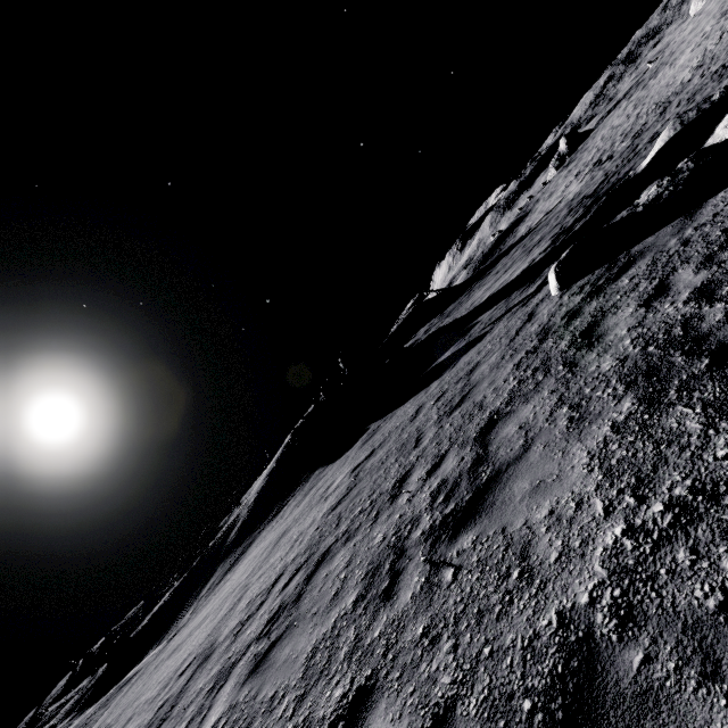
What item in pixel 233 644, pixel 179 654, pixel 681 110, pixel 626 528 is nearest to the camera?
pixel 626 528

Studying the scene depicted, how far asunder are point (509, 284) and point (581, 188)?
84.9 ft

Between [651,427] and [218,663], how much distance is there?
8.49 m

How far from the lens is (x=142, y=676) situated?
1319 centimetres

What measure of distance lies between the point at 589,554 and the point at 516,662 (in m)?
0.90

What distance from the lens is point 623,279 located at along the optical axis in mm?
6602

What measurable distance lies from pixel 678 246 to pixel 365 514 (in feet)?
23.5

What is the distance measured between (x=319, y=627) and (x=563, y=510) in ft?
12.4

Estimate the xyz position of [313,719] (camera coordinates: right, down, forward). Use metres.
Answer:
(-0.50, 3.51, 3.59)

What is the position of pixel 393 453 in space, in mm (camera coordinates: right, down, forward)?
(745, 2292, 9344)

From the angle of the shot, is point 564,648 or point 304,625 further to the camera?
point 304,625

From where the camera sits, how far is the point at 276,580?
27.6ft

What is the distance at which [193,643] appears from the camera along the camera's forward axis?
34.1 ft

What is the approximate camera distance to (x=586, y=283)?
8188 millimetres

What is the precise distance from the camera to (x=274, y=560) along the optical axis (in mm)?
10281

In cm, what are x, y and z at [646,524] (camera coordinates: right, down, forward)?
(194, 110, 250)

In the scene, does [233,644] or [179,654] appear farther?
[179,654]

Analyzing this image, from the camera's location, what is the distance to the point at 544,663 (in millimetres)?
2297

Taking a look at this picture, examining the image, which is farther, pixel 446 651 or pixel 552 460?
pixel 552 460

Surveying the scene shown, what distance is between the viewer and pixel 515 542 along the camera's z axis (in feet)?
11.0

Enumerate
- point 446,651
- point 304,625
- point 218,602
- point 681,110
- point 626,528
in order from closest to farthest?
point 626,528 < point 446,651 < point 304,625 < point 218,602 < point 681,110

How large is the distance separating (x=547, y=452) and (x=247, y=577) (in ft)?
36.1

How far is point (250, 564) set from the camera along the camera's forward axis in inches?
504
